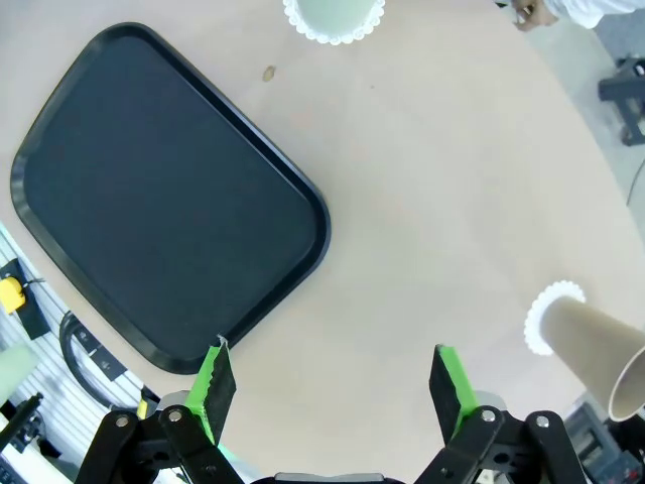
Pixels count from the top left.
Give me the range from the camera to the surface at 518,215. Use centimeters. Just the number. 35.2
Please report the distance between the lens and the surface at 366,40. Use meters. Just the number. 0.306
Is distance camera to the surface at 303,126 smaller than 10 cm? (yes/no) No
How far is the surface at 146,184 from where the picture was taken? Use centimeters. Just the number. 33.0
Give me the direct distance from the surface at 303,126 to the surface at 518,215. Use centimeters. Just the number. 24.0
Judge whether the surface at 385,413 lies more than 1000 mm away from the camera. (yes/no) No
